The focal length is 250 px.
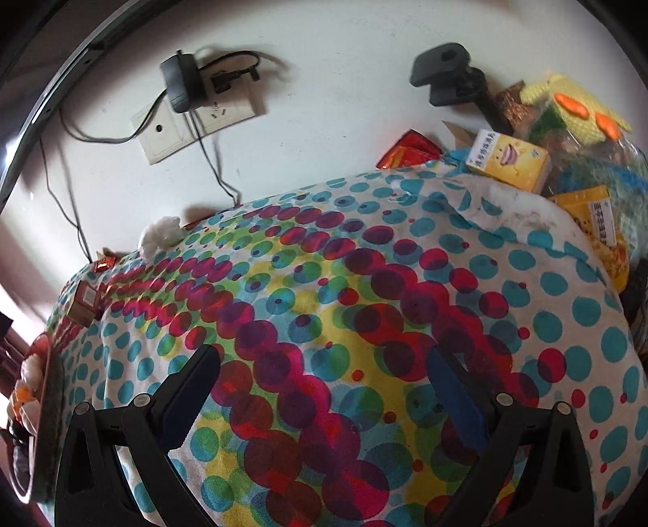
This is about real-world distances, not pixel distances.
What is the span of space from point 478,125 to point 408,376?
36.0 cm

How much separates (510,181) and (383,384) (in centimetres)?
21.3

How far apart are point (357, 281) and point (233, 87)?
265mm

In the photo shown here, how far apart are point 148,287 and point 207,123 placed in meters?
0.222

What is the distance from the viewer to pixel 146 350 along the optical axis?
0.615 ft

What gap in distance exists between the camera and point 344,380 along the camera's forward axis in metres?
0.132

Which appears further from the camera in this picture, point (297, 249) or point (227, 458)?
point (297, 249)

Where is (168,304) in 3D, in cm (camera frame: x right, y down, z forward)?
(-16.3, 3.1, 22.7)

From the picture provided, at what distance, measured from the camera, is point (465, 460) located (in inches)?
3.23

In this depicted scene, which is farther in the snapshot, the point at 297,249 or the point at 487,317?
the point at 297,249

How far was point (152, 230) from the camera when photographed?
11.58 inches

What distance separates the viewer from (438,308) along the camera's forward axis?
150 millimetres

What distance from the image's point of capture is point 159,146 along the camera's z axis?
25.3 cm

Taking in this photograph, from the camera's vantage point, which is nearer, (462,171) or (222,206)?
(462,171)

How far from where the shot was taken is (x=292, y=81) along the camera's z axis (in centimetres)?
23.1

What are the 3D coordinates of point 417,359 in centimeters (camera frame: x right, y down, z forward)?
(5.4, 4.8, 13.0)

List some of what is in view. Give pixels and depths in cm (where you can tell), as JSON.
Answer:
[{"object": "spotted cloth", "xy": [364, 283], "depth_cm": 18.0}, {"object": "knitted yellow toy", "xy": [574, 108]}]

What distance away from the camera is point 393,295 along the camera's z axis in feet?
0.549
